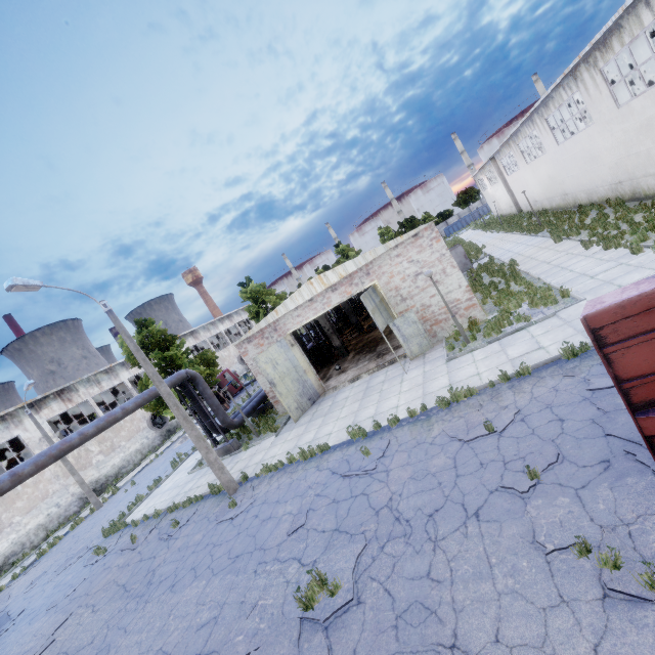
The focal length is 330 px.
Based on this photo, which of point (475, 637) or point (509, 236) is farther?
point (509, 236)

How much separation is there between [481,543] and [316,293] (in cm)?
1274

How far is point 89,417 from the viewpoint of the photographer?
177 feet

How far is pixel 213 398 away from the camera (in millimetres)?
18453

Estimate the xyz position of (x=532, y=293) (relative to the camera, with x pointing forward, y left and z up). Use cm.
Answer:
(1401, -878, 147)

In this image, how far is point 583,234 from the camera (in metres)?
18.2

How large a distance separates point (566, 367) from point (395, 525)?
19.3 feet

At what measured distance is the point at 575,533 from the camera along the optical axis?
4.81 metres

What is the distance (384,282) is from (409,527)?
1107 centimetres

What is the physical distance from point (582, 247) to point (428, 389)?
11.8 metres

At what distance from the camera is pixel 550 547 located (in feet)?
15.7

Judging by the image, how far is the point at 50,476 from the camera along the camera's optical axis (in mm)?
26406

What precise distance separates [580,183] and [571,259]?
11.8 metres

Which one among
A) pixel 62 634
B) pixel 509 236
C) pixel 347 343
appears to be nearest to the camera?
pixel 62 634

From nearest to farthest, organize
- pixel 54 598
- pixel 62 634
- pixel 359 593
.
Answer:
pixel 359 593 < pixel 62 634 < pixel 54 598

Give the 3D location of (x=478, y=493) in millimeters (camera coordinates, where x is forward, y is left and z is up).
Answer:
(6441, -2969, -3271)

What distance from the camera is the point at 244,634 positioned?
6449mm

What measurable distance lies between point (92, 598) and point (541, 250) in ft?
89.9

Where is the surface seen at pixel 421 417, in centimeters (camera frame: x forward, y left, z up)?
(1030, -295, -282)

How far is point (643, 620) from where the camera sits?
365cm

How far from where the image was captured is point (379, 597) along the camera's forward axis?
565 centimetres

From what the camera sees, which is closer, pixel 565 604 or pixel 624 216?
pixel 565 604
